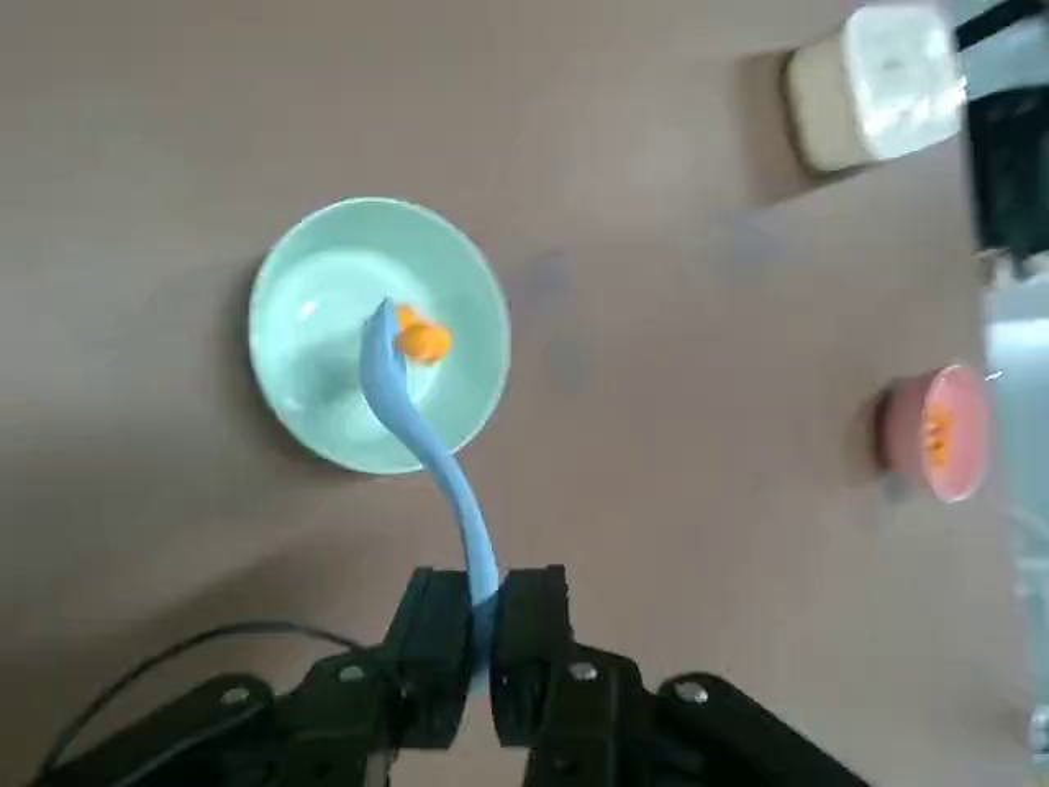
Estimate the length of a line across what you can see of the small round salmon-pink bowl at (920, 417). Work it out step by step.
True span: about 12.0 cm
Edge pixels: (935, 369), (935, 495)
Span in pixels = 495 - 369 = 126 px
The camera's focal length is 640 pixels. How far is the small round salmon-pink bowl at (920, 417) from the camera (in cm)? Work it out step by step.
Distance from the camera = focal length * true span / span in pixels = 640 * 12.0 / 126 = 61.0 cm
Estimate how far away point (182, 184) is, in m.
0.268
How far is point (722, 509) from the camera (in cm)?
48.7
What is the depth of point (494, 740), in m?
0.362
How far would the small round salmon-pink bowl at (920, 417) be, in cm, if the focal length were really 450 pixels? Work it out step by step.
Distance from the camera = focal length * true span / span in pixels = 450 * 12.0 / 126 = 42.9 cm
